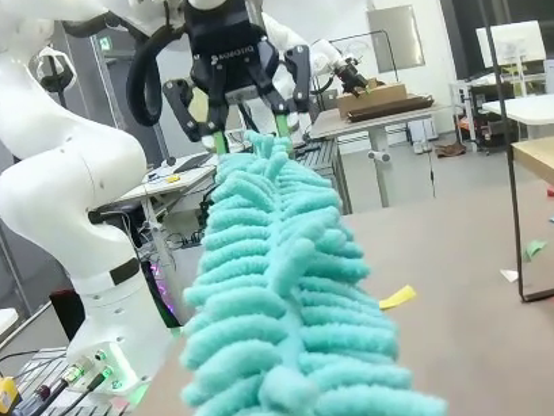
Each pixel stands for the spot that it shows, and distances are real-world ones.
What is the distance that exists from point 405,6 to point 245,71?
584.8cm

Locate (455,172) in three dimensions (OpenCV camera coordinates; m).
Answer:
(1.596, -0.334, 4.161)

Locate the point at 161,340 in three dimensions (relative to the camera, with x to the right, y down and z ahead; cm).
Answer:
(-18.9, 21.5, 75.9)

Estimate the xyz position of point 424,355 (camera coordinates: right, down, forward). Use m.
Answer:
(0.134, 0.131, 0.410)

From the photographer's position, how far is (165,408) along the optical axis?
1.407 ft

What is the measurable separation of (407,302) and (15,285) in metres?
4.275

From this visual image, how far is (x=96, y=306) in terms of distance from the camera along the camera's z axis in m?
0.710

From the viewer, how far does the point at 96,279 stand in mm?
693

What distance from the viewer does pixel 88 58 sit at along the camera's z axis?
540.8cm

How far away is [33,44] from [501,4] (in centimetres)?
647.3

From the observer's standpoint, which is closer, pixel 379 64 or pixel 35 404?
pixel 35 404

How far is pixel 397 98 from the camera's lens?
89.69 inches

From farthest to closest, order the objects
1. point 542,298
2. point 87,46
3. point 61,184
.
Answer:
1. point 87,46
2. point 61,184
3. point 542,298

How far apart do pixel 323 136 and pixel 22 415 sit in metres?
1.703

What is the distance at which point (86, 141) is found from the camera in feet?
2.348

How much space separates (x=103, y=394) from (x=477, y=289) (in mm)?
576

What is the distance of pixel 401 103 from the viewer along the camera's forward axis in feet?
7.065

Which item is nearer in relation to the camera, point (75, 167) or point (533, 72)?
point (75, 167)

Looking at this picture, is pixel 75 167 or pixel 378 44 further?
pixel 378 44

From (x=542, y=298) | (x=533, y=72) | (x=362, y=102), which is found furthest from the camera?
(x=533, y=72)

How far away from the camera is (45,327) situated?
348.1 cm

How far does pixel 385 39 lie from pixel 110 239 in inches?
221.57

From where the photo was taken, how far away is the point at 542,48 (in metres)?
4.592
